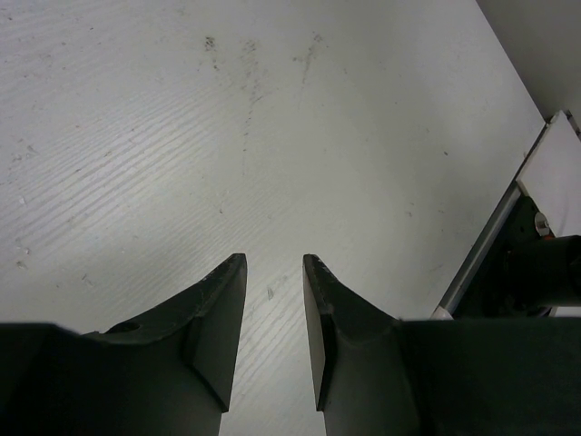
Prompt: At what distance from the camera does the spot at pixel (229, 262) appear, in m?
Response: roughly 0.133m

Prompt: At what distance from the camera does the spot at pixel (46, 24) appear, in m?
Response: roughly 0.189m

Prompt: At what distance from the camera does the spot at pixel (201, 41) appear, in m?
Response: roughly 0.235m

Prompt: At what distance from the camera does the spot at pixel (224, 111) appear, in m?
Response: roughly 0.234m

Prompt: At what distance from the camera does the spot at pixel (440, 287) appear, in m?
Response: roughly 0.309m

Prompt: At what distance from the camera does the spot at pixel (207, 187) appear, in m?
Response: roughly 0.218m

